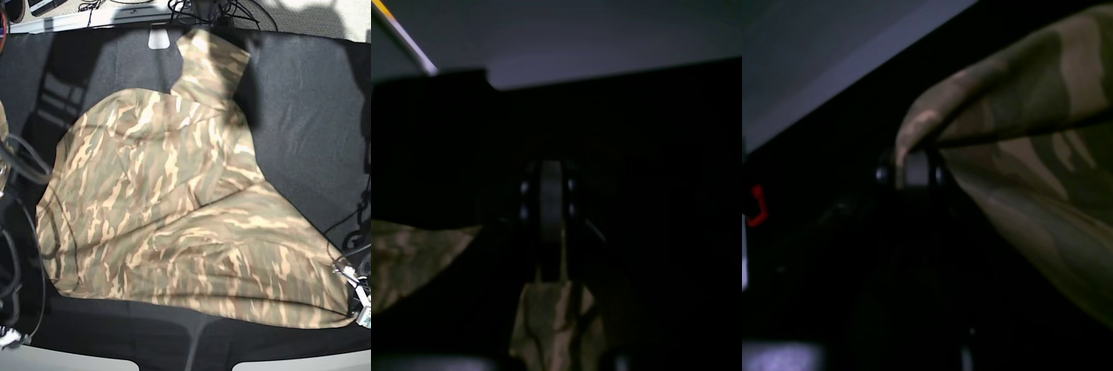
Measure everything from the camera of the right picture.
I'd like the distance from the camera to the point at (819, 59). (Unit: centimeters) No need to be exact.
38 cm from the camera.

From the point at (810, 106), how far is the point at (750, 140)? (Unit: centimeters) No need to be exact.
12 cm

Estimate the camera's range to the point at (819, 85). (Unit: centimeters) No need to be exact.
Approximately 39 cm.

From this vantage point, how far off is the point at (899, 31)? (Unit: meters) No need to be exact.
The depth is 0.36 m.

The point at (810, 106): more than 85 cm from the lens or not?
No.

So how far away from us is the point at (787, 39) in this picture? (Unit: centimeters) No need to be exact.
35 cm from the camera.

